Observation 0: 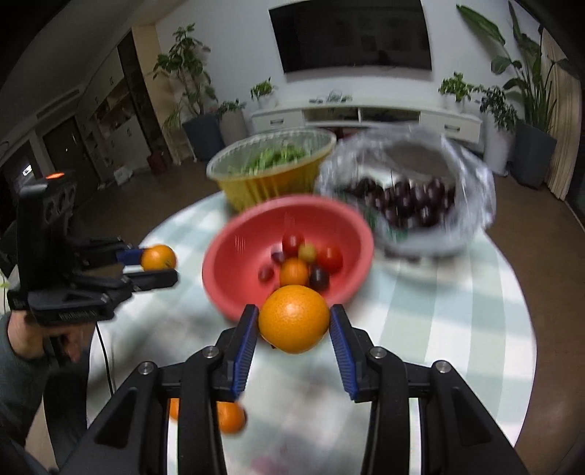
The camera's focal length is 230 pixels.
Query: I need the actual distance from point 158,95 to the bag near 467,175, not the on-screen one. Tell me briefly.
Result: Just about 127.7 inches.
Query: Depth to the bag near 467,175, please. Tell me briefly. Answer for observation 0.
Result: 6.6 inches.
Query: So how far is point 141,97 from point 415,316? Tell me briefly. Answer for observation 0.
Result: Around 140.6 inches.
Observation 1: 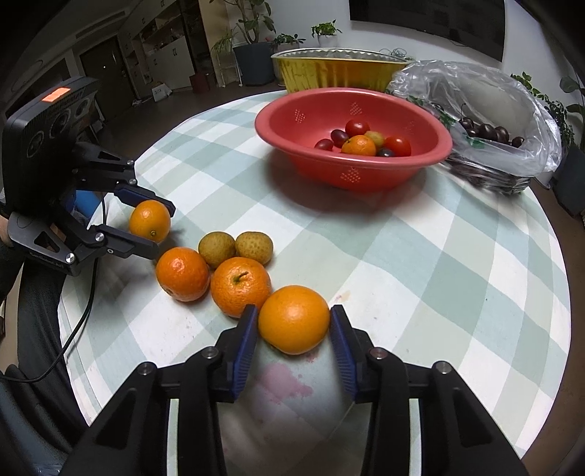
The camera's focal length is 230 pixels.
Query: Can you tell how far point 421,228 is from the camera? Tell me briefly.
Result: 6.5 inches.
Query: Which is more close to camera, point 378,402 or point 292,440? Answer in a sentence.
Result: I'd say point 378,402.
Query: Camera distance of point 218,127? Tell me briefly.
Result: Depth: 12.4 inches.
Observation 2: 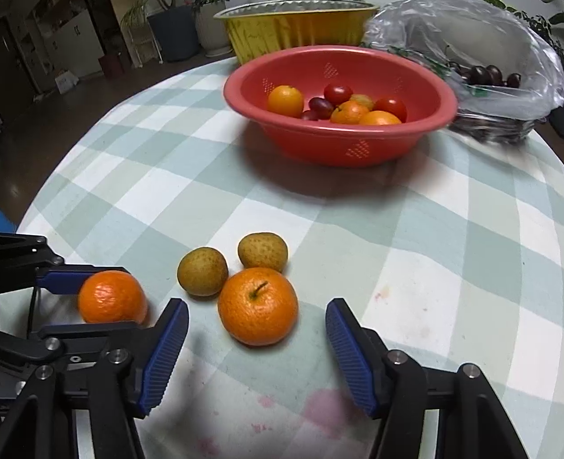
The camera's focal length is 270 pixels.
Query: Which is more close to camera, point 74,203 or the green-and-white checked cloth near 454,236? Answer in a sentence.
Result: The green-and-white checked cloth near 454,236 is the nearer one.
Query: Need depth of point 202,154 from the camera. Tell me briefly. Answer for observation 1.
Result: About 10.5 inches.
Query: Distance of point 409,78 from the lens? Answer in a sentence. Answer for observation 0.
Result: The camera is 49.2 inches from point 409,78.
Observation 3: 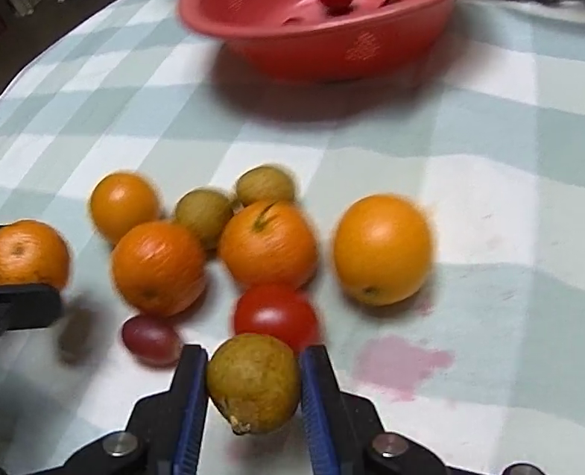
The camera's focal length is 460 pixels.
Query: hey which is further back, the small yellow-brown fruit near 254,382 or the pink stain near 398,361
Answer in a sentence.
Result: The pink stain, it's more distant.
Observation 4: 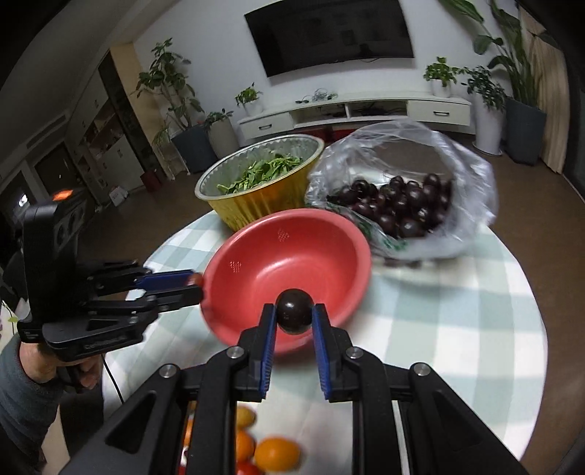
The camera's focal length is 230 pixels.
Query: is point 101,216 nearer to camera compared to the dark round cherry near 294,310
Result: No
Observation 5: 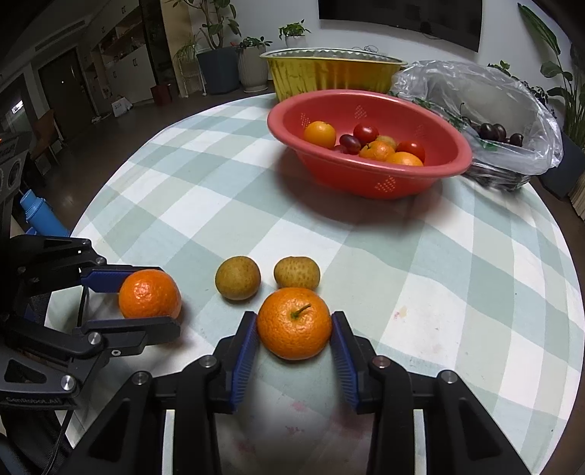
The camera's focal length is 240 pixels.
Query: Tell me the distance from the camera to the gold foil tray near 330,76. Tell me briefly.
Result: 10.0 inches from the camera.
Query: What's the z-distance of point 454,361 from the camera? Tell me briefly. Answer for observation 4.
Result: Roughly 6.3 inches from the viewpoint.
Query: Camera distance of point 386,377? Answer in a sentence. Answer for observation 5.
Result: It's 2.5 inches away.
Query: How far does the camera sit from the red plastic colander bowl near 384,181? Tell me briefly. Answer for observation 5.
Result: Roughly 6.2 inches from the viewpoint.
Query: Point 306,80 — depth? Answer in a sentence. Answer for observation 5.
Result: The depth is 10.8 inches.
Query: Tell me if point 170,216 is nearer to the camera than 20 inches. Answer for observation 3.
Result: Yes
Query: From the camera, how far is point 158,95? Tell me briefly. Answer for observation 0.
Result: Approximately 76.2 inches.
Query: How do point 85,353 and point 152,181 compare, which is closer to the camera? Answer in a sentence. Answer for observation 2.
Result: That would be point 85,353.
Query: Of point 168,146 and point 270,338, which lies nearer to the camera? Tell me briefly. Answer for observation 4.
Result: Closer: point 270,338
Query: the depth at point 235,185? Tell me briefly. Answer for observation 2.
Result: 8.0 inches, roughly.
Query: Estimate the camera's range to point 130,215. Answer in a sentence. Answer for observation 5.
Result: The camera is 8.2 inches from point 130,215.
